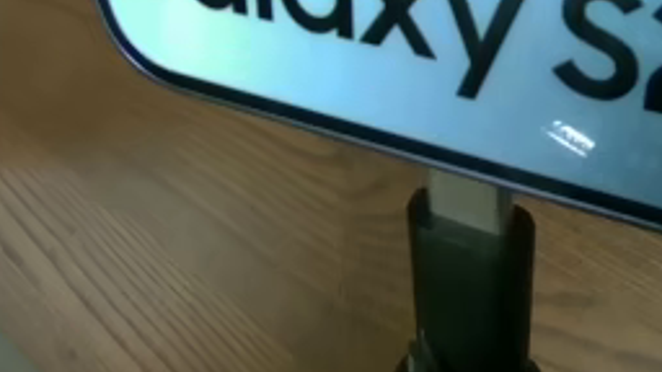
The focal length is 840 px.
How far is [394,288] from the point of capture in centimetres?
47.6

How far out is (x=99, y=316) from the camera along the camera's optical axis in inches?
25.70

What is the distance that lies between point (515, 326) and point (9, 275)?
2.307 feet

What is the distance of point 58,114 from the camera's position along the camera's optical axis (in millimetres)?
713

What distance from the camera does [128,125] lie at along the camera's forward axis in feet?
2.139

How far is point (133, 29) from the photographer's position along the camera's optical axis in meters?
0.083

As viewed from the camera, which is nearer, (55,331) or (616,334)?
(616,334)

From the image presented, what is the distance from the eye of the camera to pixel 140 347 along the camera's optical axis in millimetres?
619

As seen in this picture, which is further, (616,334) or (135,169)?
(135,169)

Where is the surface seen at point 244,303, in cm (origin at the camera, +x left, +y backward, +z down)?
(5.0, -55.4, 7.2)

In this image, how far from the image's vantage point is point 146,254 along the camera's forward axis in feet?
2.046

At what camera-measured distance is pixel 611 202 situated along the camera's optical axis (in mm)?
62

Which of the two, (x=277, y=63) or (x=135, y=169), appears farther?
(x=135, y=169)

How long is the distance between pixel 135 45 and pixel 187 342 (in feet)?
1.708

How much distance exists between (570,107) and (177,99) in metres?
0.573

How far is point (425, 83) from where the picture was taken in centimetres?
6.7

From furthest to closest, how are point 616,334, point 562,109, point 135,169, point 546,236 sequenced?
point 135,169
point 546,236
point 616,334
point 562,109

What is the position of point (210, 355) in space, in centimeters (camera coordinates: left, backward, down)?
(7.2, -57.1, 10.6)

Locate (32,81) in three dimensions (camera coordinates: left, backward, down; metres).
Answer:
(0.241, -0.745, -0.089)

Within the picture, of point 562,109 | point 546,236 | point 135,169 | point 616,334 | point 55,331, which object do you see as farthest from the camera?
point 55,331

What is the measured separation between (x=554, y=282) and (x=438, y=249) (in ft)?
1.109

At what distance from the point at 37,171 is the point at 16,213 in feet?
0.131
